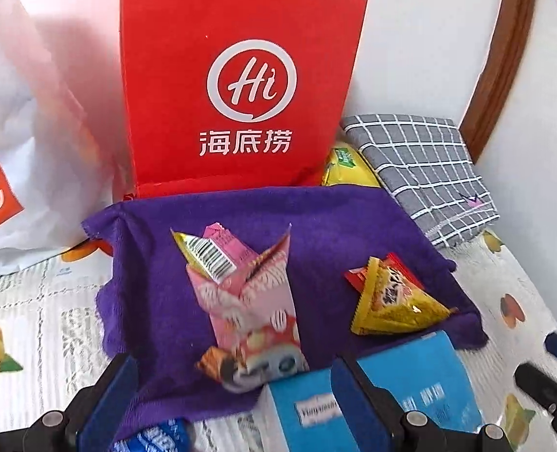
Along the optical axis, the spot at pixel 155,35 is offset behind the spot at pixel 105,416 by 12.4cm.
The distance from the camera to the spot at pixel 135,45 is 18.5cm.
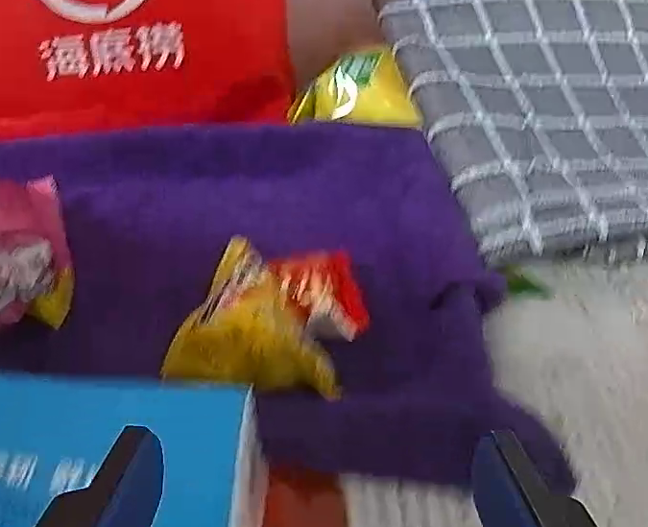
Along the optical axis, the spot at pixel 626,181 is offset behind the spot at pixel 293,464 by 10.0cm.
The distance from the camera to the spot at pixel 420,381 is 23.7cm.
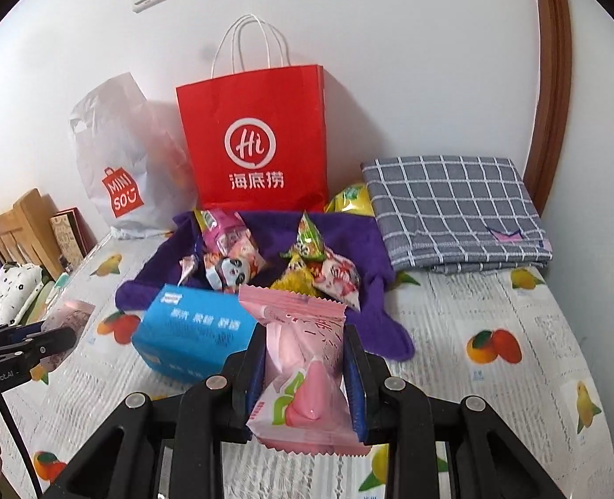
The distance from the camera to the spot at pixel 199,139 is 39.7cm.
